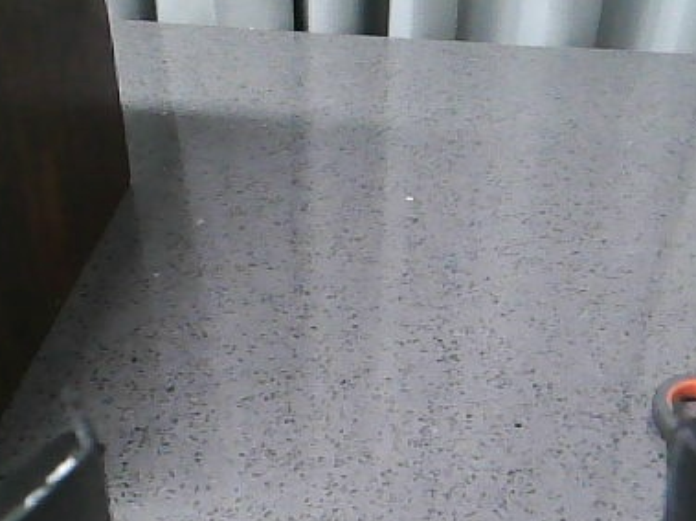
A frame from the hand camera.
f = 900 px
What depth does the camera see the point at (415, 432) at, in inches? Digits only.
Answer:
15
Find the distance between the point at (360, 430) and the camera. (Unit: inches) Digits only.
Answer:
15
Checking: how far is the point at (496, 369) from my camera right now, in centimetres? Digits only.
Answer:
40
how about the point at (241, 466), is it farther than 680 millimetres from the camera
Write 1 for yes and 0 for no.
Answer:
0
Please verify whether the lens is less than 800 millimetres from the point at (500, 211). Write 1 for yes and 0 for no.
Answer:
1
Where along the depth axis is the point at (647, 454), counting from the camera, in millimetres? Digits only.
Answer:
360
